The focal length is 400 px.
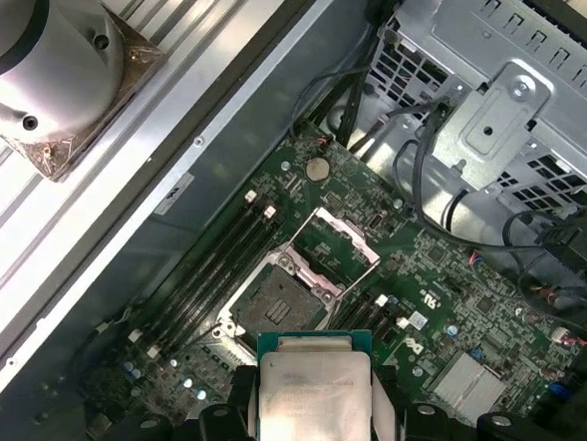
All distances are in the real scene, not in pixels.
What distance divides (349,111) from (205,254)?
0.584 ft

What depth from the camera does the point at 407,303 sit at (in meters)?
0.330

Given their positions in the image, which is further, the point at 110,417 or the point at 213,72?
the point at 213,72

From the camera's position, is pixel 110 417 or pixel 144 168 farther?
pixel 110 417

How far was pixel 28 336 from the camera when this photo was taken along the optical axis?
0.185 metres

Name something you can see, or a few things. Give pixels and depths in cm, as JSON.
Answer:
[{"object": "cpu cover", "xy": [342, 227], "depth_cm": 33.2}, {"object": "green circuit board", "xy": [443, 296], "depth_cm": 33.0}, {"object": "metal drive cage", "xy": [503, 117], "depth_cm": 26.0}]

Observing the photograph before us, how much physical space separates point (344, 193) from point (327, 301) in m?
0.093

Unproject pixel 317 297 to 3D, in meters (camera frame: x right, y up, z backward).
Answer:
(0.020, -0.064, -0.327)

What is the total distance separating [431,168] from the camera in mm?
354

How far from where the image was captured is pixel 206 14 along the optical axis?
383mm

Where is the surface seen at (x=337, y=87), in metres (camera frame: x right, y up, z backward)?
(0.040, 0.121, -0.363)

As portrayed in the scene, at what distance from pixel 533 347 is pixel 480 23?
256mm

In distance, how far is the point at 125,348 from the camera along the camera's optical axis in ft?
1.081

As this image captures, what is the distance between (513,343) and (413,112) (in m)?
0.211

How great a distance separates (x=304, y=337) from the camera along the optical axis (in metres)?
0.158

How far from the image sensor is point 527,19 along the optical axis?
0.266m

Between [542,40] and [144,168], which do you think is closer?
[144,168]

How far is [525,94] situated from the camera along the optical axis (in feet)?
0.857
